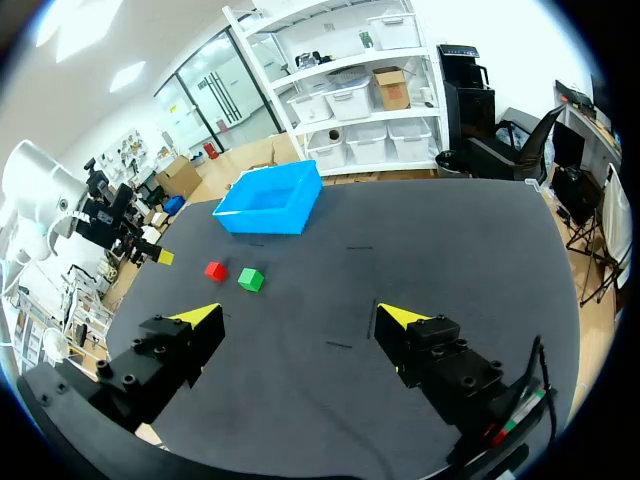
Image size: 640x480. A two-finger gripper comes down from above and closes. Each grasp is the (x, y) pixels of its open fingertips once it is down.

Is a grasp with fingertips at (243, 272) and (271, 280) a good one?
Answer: Yes

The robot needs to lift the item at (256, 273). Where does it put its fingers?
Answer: [[250, 301], [255, 265]]

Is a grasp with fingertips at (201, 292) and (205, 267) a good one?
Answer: No

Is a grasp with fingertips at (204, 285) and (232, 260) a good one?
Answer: Yes

